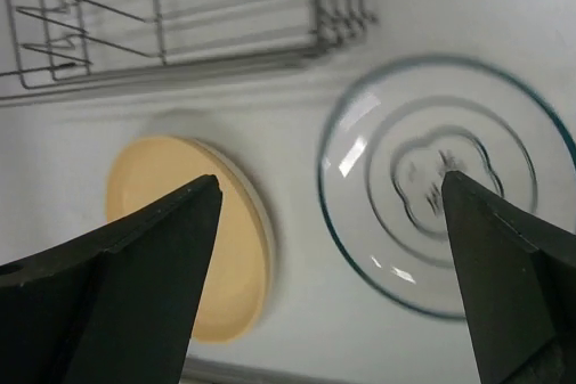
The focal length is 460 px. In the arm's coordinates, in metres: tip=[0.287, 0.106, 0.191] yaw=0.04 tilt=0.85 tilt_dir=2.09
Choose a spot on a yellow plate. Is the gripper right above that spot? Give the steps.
Yellow plate: at (155, 165)
Spot straight below the gripper: (464, 124)
Gap right in the image ≈ -0.268 m
Gap up in the image ≈ -0.048 m
Image right, in the arm's axes = (cos(yaw), sin(yaw)) = (cos(0.04), sin(0.04)) = (0.999, 0.040)
Image up, in the arm's axes = (-sin(yaw), cos(yaw)) = (-0.040, 0.999)
Move = gap right × image right + gap up × image up = -0.268 × (0.999, 0.040) + (-0.048) × (-0.040, 0.999) = (-0.266, -0.059) m
Target = tip + move = (0.287, 0.106) + (-0.266, -0.059) = (0.021, 0.047) m
Length of the move = √((-0.266)² + (-0.059)²) = 0.272 m
Lined up (within 0.02 m)? 0.272 ≥ 0.02, so no
